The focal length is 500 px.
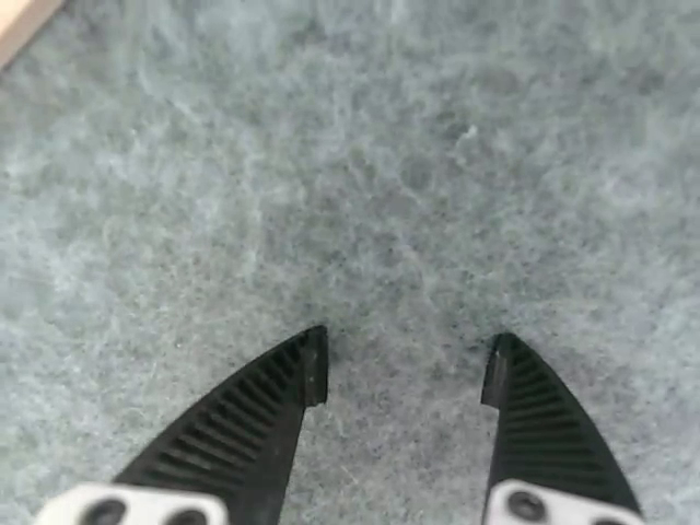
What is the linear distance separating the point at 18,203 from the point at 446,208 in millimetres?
87

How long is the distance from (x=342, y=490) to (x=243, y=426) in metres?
0.048

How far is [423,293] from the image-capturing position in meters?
0.107

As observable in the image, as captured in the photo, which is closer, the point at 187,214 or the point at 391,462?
the point at 187,214

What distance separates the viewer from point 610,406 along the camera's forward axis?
0.377 feet

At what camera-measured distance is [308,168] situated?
3.83 inches

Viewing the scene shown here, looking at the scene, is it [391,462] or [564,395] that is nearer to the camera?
[564,395]

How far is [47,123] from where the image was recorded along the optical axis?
9.6 centimetres

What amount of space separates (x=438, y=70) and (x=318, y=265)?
45 millimetres

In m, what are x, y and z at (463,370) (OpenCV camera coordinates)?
(0.027, 0.026, 0.114)

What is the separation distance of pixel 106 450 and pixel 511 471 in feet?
0.315

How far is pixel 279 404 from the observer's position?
95 millimetres

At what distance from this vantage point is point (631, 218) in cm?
9.8

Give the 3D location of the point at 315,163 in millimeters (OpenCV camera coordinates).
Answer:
(-6, -18, 97)

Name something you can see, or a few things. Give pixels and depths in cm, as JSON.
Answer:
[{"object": "grey mat", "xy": [383, 164], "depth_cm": 9.6}]

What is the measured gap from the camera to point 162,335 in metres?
0.112

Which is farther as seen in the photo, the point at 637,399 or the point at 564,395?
the point at 637,399

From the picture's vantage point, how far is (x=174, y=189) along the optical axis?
10.0cm
